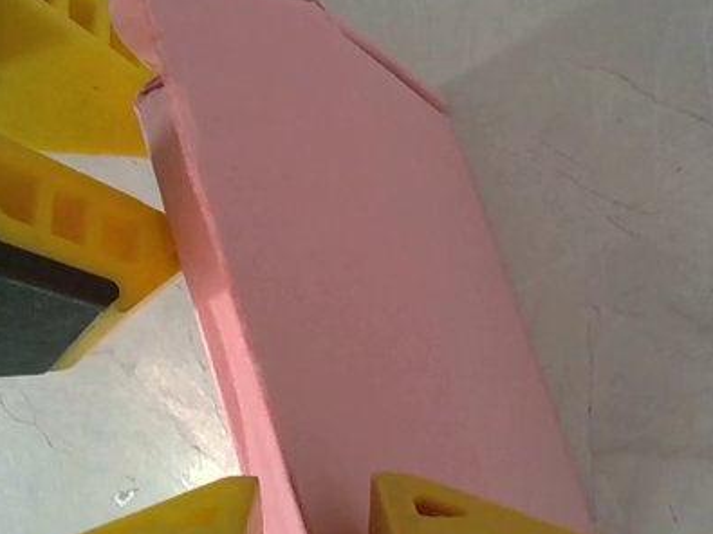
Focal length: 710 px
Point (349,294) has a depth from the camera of 12.1 cm.
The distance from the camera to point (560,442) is 20.9 cm.
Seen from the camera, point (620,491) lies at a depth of 21.0 cm.
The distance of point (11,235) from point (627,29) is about 17.9 cm.
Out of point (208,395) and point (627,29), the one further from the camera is point (208,395).
